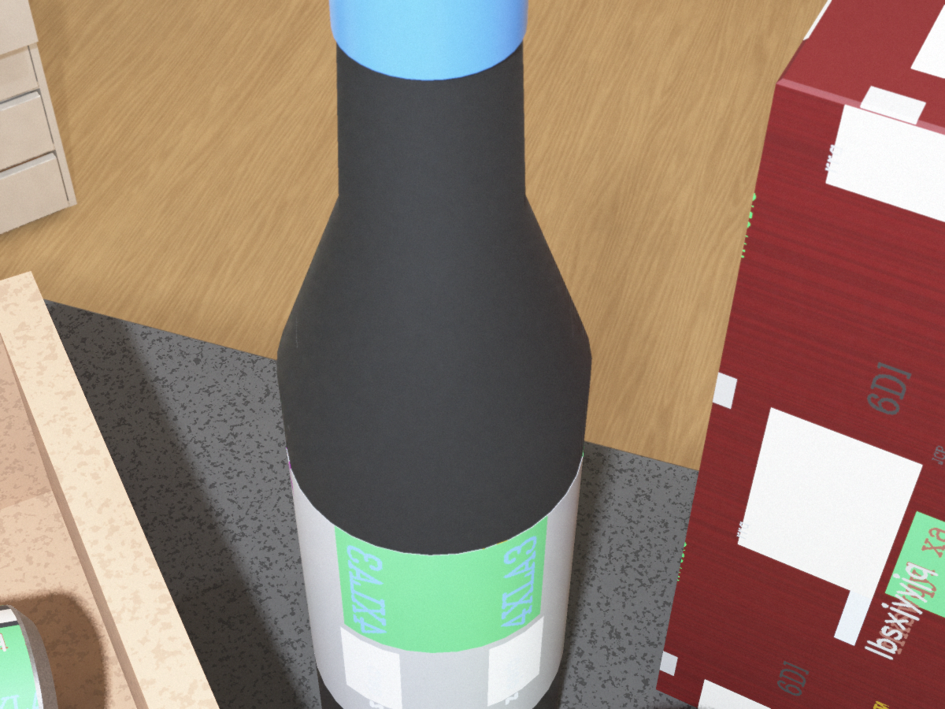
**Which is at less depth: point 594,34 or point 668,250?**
Point 668,250

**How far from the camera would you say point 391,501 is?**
0.267 m

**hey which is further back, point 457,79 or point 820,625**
Point 820,625

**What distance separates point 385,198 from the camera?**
0.234 m

